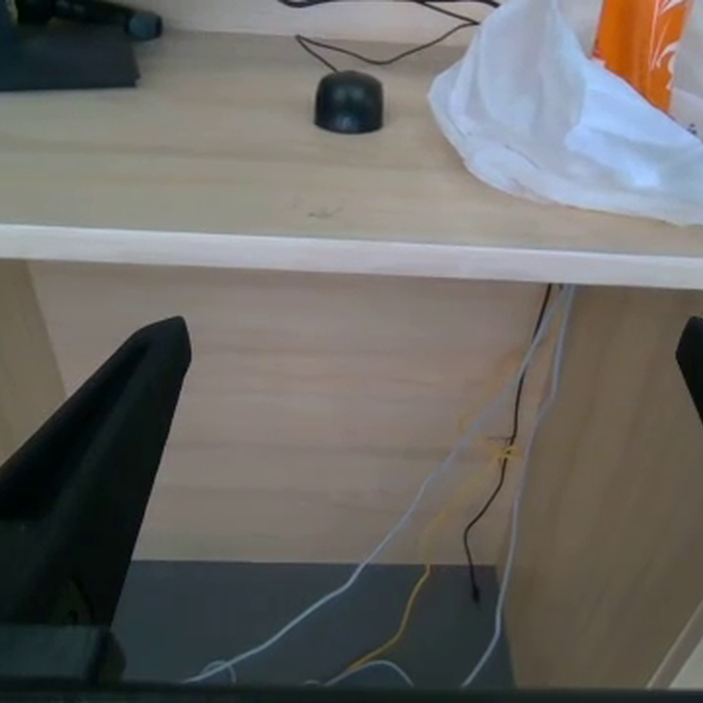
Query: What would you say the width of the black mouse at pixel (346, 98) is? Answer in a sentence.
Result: The physical width of the black mouse at pixel (346, 98) comes out to 4.8 centimeters.
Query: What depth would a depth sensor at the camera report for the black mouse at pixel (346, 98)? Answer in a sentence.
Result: Measured from the camera, the black mouse at pixel (346, 98) is 45.7 centimeters away.
